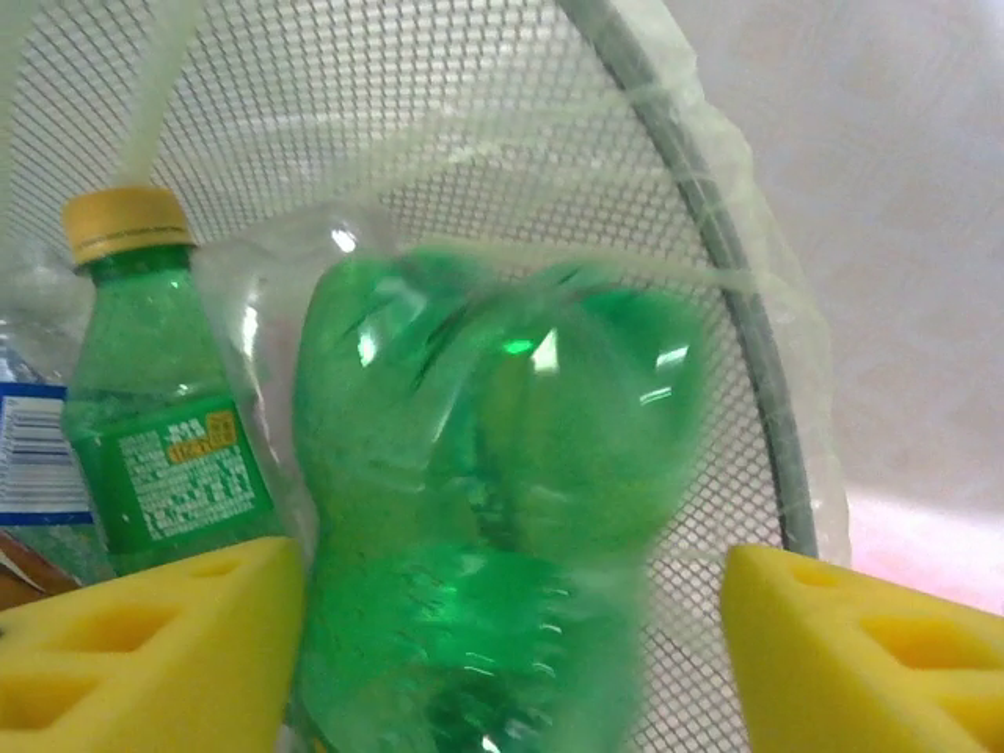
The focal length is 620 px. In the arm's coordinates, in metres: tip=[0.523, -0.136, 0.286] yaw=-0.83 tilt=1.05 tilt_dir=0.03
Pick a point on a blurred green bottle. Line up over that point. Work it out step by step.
Blurred green bottle: at (488, 518)
Spot straight below the gripper: (495, 564)
Gap right in the picture ≈ 0.000 m
Gap up in the picture ≈ 0.007 m
Picture right, in the arm's axes = (cos(yaw), sin(yaw)) = (cos(-0.83), sin(-0.83)) = (0.675, -0.738)
Picture up, in the arm's axes = (-sin(yaw), cos(yaw)) = (0.738, 0.675)
Move = gap right × picture right + gap up × picture up = 0.000 × (0.675, -0.738) + 0.007 × (0.738, 0.675) = (0.005, 0.005) m
New position = tip + move = (0.523, -0.136) + (0.005, 0.005) = (0.528, -0.131) m
Length of the move = √(0.005² + 0.005²) = 0.007 m
Lined up before the move (within 0.02 m)? 0.007 < 0.02, so yes
